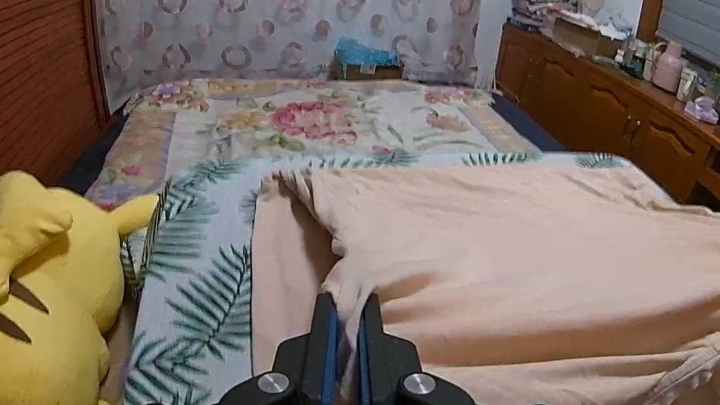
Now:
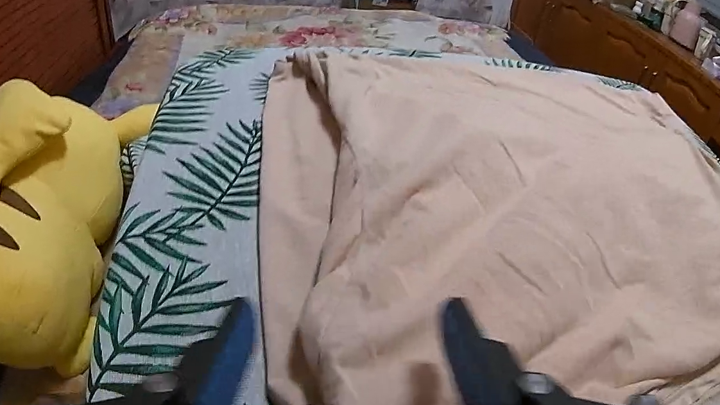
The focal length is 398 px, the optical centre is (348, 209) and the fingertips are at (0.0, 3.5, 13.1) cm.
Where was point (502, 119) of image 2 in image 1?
[478, 226]
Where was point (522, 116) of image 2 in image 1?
[497, 220]
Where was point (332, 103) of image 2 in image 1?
[318, 217]
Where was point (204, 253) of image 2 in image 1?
[206, 380]
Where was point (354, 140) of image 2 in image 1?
[338, 263]
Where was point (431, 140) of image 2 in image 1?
[411, 256]
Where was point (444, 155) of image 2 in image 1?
[423, 271]
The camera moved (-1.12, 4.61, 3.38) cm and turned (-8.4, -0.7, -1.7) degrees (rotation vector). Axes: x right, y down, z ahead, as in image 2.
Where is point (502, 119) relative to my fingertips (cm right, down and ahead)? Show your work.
In image 1: (478, 226)
Lens distortion: too large to triangulate
Depth ≈ 28.2 cm
Right of the camera ≈ 11.8 cm
Down from the camera ≈ -6.9 cm
Offset = (right, down, depth) - fingertips = (11.8, -6.9, 28.2) - (0.0, 3.5, 13.1) = (11.8, -10.4, 15.1) cm
Would the fingertips close on that exact spot? no
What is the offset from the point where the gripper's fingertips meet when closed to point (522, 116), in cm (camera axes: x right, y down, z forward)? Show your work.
In image 1: (497, 220)
Lens distortion: too large to triangulate
Depth ≈ 30.0 cm
Right of the camera ≈ 14.4 cm
Down from the camera ≈ -7.7 cm
Offset = (right, down, depth) - fingertips = (14.4, -7.7, 30.0) - (0.0, 3.5, 13.1) = (14.4, -11.2, 16.9) cm
Would the fingertips close on that exact spot? no
